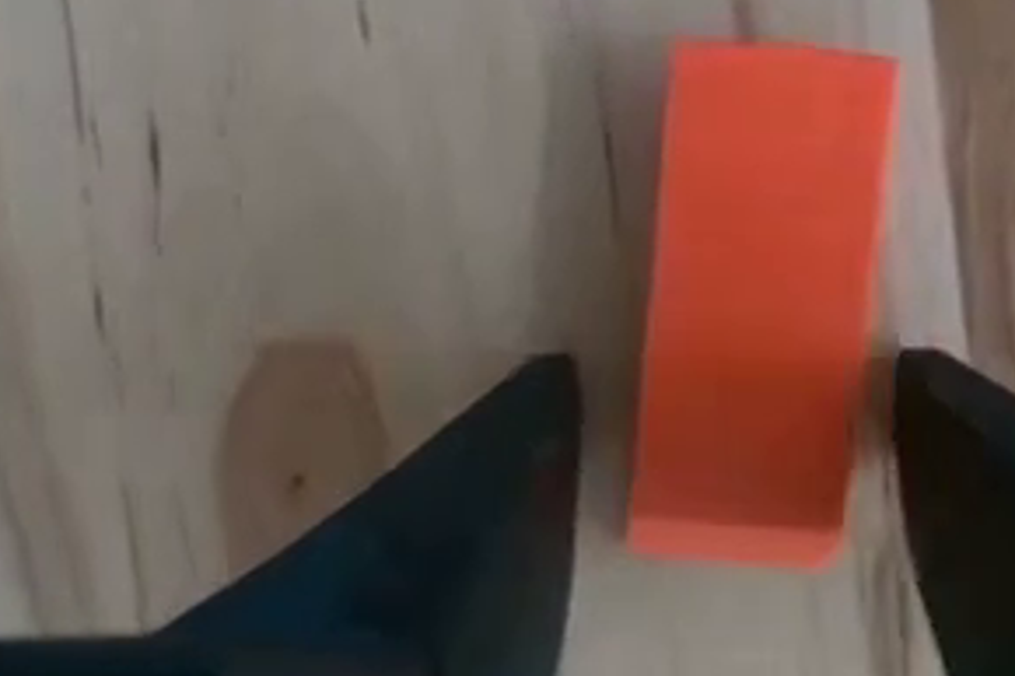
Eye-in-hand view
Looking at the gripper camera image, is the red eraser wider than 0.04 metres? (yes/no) no
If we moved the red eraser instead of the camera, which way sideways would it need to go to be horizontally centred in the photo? left
